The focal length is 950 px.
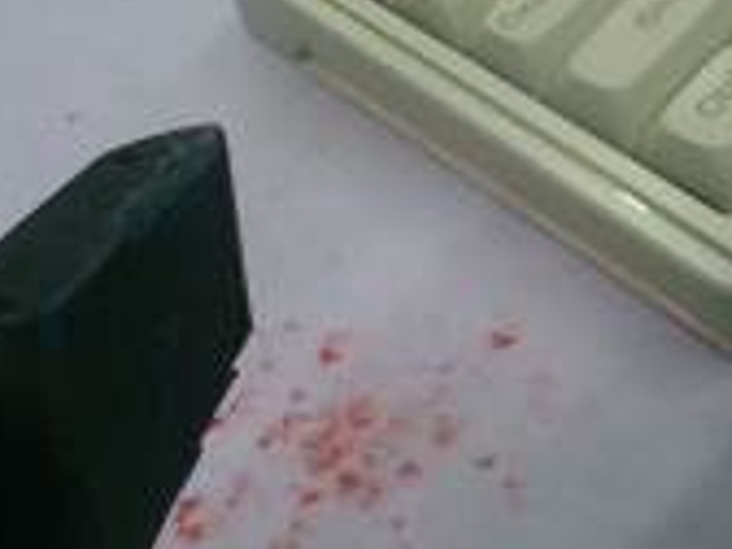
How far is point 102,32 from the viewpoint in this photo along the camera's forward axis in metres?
0.254

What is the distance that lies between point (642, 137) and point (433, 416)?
5.6 cm

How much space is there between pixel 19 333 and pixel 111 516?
1.8 cm

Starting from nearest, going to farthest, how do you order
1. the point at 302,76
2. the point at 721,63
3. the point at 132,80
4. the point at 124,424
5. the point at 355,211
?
the point at 124,424, the point at 721,63, the point at 355,211, the point at 302,76, the point at 132,80

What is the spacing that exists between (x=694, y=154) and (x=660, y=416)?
1.58 inches

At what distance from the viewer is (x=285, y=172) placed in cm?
19.9

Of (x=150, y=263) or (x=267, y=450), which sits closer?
(x=150, y=263)

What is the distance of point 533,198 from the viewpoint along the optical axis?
0.508ft

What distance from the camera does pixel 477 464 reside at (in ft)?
0.485

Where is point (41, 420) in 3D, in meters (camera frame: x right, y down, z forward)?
(-0.023, 0.011, 0.076)

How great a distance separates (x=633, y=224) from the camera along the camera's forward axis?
131 mm

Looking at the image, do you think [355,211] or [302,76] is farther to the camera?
[302,76]

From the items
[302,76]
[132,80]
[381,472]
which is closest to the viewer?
[381,472]

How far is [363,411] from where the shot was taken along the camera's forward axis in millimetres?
162

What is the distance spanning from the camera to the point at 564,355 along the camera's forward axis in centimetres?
15.0

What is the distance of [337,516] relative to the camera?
0.507 feet

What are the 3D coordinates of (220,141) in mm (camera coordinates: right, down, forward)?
(-15, -14, 105)

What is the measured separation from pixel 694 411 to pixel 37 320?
0.315ft

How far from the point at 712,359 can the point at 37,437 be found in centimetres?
9.8

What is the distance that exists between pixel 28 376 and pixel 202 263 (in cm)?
2.6

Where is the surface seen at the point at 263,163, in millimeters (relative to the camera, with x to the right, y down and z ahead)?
(-20, -23, 203)

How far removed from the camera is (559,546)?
0.135m

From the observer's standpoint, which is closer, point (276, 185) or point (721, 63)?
point (721, 63)
